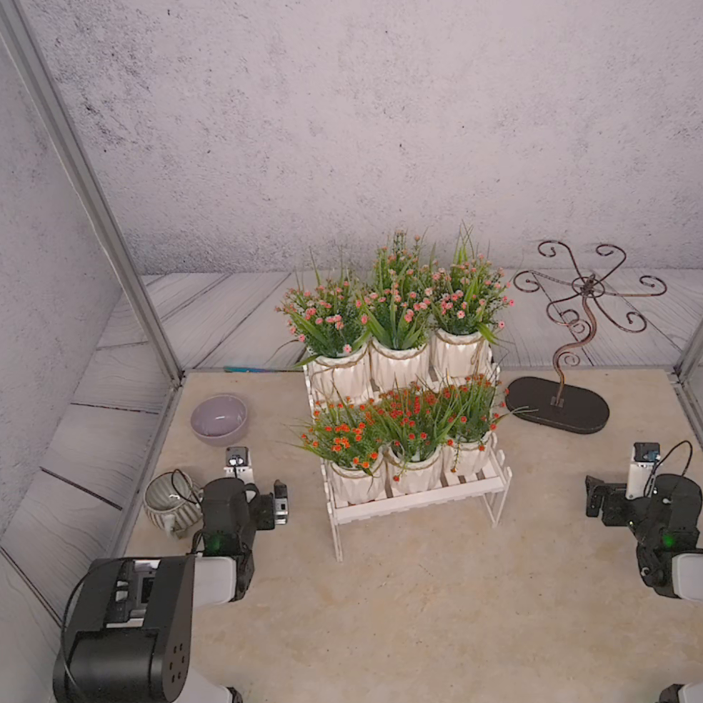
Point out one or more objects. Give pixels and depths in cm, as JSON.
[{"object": "red flower plant near stand", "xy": [411, 423], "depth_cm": 76.6}, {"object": "white wooden slatted rack", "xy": [488, 487], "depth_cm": 88.0}, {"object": "orange flower potted plant", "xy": [348, 435], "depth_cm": 75.8}, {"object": "red flower potted plant", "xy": [468, 444], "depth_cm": 83.2}, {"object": "purple ceramic bowl", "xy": [218, 421], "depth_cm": 111.6}, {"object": "bronze wire scroll stand", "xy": [544, 403], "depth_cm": 114.1}]
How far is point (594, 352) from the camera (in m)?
1.25
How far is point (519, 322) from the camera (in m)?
1.18
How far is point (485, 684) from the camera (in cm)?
81.1
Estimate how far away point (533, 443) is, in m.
1.11
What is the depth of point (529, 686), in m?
0.81
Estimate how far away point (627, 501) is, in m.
0.85
